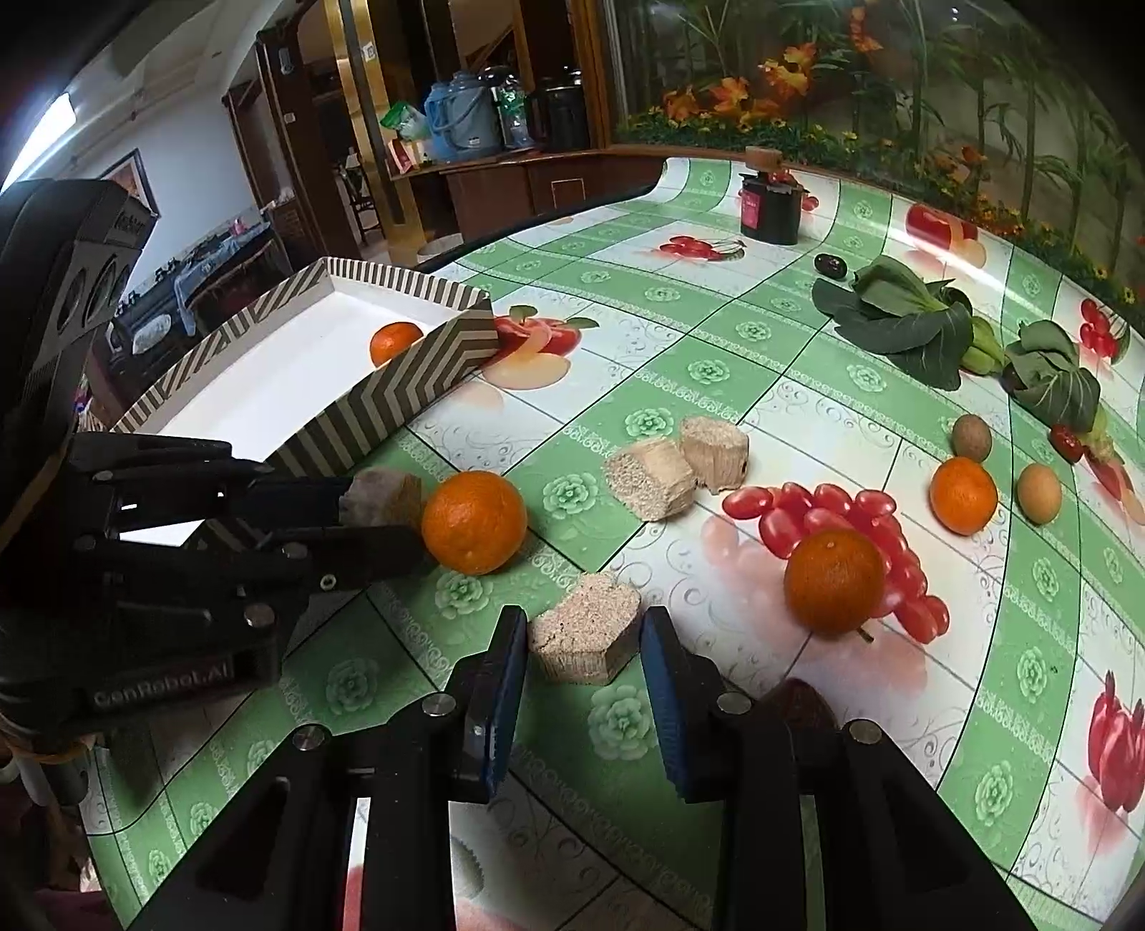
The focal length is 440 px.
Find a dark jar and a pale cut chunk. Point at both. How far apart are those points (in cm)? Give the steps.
Dark jar: pixel (769, 208), depth: about 29.3 cm
Pale cut chunk: pixel (587, 638), depth: about 11.0 cm
Offset in the image plane: about 33.9 cm
Depth offset = 29.3 - 11.0 = 18.3 cm
Distance = sqrt(offset in the image plane^2 + depth offset^2) = sqrt(33.9^2 + 18.3^2) = 38.5 cm
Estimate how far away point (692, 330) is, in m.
0.226
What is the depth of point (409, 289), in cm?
24.5
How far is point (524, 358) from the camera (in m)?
0.227
